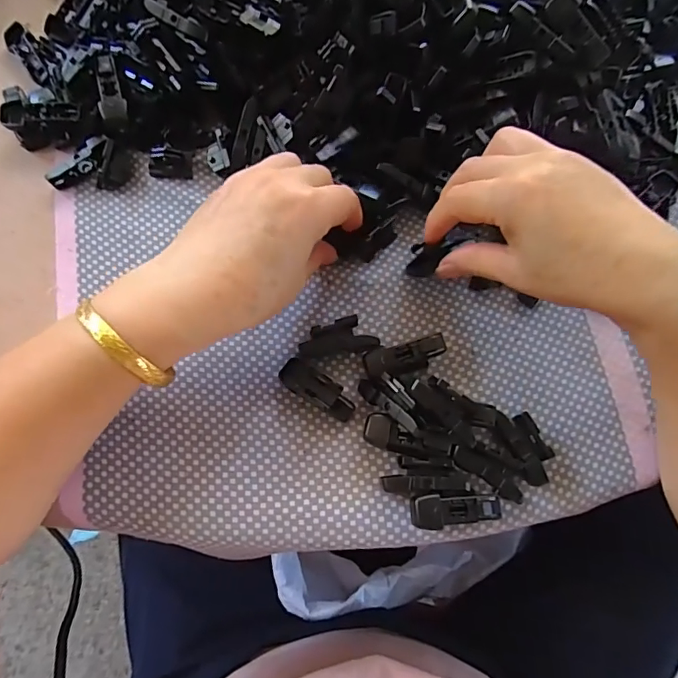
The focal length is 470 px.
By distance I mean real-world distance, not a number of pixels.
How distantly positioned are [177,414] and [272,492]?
0.229ft

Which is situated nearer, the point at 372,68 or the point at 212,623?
the point at 372,68

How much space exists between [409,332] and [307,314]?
6.4 centimetres

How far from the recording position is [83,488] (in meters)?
0.26

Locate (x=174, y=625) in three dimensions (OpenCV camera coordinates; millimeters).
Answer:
(-152, 264, 431)

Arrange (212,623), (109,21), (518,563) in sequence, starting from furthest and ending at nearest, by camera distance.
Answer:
1. (518,563)
2. (212,623)
3. (109,21)

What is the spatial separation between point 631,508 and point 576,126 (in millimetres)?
301

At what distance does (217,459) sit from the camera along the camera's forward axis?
263 mm

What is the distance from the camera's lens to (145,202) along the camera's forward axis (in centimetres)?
30.3

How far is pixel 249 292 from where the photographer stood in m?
0.21

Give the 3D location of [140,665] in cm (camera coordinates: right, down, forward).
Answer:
(-18.8, 30.8, 44.2)

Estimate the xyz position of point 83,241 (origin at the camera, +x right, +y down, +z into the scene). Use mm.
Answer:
(-160, -61, 293)

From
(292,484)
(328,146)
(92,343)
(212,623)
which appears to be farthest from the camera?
(212,623)

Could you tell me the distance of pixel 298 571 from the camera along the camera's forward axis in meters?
0.47

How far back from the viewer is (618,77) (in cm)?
28.6

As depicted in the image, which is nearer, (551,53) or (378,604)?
(551,53)

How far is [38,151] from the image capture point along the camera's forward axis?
31.1cm

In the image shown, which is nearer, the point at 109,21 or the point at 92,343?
the point at 92,343

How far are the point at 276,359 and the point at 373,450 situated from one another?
79 mm

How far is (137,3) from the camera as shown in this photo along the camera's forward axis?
0.29 meters

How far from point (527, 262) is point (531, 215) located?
22 millimetres

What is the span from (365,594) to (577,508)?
0.898 feet

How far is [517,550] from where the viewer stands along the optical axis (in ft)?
1.65
